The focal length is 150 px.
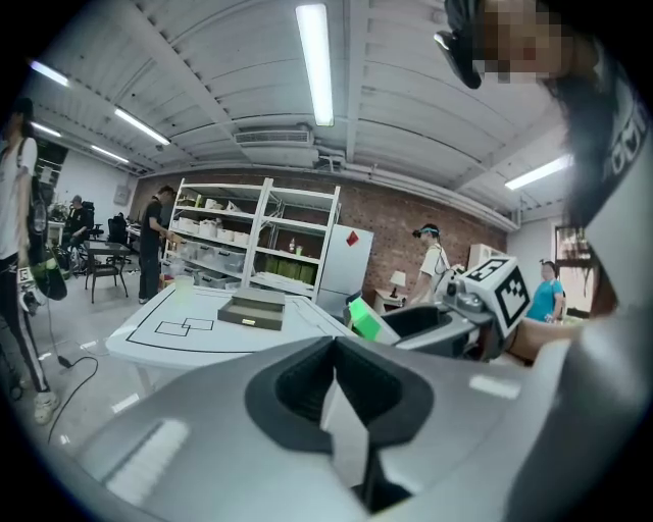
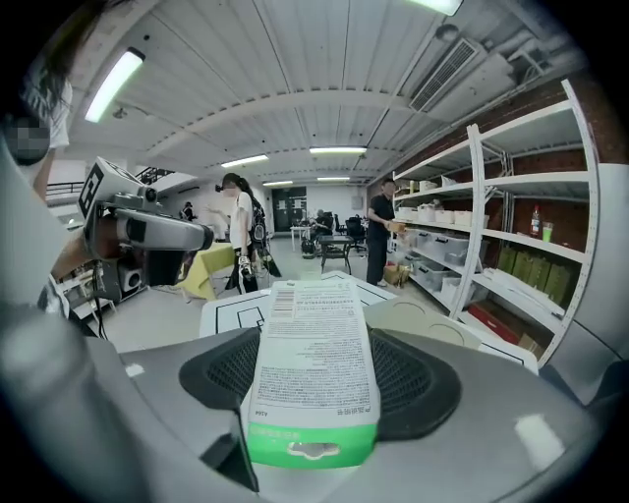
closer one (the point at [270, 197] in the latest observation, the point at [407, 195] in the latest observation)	point at [407, 195] in the latest observation
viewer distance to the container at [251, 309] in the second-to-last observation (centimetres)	62
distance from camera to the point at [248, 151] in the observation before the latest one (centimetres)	214
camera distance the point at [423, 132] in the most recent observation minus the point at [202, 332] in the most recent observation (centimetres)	183
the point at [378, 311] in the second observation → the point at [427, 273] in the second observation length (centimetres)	186
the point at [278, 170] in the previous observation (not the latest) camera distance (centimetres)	266
